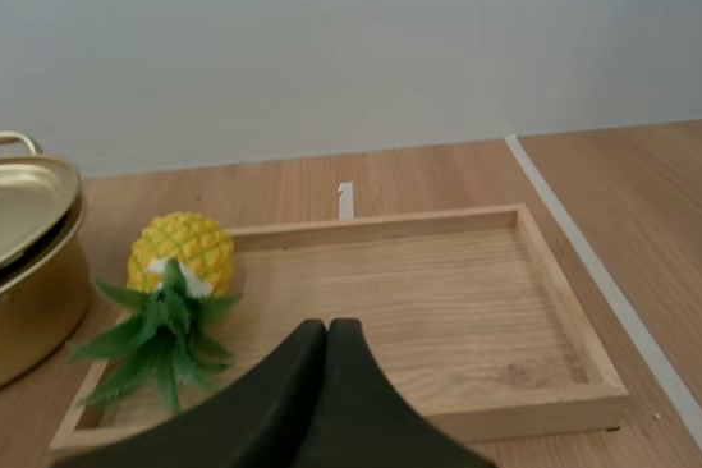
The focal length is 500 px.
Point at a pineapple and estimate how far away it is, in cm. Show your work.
Location: (182, 256)
Edge pixels: (130, 248), (232, 256)
Apparent size = √((232 − 130)² + (256 − 248)²) = 102 px
Real size ≈ 5.6 cm
Distance = focal length × real size / apparent size = 500 × 5.6 / 102 = 27.5 cm
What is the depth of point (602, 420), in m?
0.228
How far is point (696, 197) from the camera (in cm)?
38.2
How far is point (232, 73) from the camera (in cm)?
43.8
